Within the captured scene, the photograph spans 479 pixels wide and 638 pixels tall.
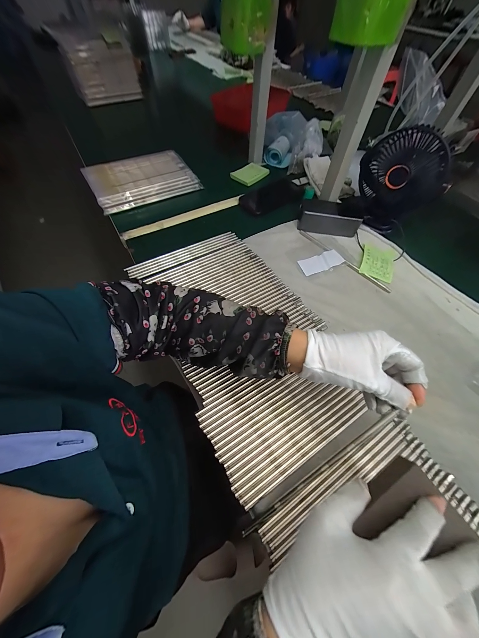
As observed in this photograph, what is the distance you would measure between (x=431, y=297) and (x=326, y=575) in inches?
18.71

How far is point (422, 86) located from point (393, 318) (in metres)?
0.67

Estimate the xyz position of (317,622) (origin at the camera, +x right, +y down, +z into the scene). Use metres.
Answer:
(0.052, 0.202, 0.155)

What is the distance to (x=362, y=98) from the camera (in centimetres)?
38.3

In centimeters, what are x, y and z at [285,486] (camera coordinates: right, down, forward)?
(5.6, 20.0, 27.6)

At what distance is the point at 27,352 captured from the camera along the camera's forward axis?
17.2 centimetres

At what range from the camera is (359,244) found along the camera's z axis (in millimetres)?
518

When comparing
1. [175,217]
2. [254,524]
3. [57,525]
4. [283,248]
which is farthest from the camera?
[175,217]

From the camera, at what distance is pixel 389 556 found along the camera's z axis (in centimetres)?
15.7

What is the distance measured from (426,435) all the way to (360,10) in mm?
549

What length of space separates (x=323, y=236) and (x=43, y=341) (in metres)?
0.54

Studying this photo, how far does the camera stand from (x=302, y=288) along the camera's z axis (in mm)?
444

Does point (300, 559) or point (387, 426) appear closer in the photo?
point (300, 559)

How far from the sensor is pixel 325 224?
523 mm

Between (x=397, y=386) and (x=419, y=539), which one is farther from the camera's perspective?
(x=397, y=386)

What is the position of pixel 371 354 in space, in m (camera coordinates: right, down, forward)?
(0.122, 0.032, 0.214)

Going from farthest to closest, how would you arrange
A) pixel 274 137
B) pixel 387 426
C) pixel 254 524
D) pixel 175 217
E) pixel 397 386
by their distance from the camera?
pixel 274 137, pixel 175 217, pixel 387 426, pixel 254 524, pixel 397 386

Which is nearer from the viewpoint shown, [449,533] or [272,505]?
[449,533]

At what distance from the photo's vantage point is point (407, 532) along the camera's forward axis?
0.17m

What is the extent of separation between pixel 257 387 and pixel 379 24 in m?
0.50

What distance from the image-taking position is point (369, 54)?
34.2cm

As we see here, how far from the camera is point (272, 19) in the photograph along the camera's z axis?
477 mm
